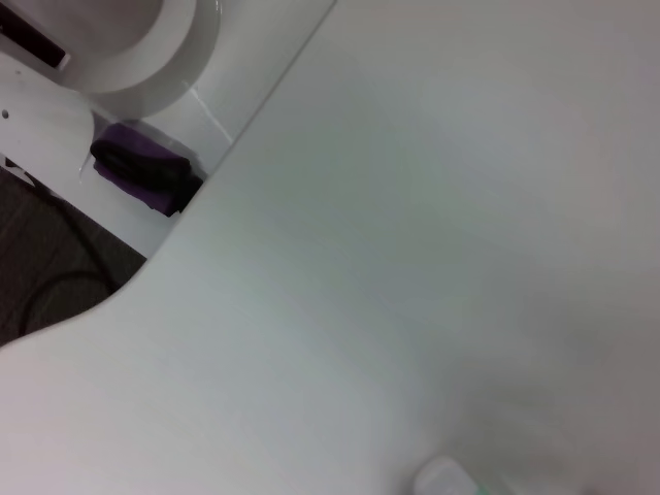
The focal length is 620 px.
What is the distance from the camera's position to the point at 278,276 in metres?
0.190

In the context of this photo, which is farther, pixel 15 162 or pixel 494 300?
pixel 15 162

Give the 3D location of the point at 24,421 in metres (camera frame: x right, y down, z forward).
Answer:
(-0.094, 0.052, 0.190)

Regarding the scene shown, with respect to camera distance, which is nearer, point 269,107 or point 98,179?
point 269,107

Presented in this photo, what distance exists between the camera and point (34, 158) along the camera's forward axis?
0.686 meters

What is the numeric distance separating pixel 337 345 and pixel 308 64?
0.086 meters

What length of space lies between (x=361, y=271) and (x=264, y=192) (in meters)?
0.038

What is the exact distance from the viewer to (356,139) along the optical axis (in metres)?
0.190

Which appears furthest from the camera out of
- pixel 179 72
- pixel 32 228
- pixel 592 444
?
pixel 32 228

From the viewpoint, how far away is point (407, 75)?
190 mm

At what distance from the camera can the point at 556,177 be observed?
189mm

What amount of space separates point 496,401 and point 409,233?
0.185 feet

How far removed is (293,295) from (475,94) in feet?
0.270

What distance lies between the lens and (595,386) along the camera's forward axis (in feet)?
0.614

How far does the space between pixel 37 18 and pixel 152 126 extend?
0.547 ft

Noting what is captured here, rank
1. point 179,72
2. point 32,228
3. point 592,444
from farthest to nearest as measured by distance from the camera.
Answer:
point 32,228 → point 179,72 → point 592,444

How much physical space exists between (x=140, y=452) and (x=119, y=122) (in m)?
0.537

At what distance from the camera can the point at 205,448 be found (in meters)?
0.189

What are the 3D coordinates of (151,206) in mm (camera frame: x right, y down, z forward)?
(-191, -44, 645)

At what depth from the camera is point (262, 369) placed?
0.620 ft

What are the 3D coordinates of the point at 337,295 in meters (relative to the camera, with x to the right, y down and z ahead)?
(0.000, 0.014, 0.189)

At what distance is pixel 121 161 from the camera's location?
24.74 inches
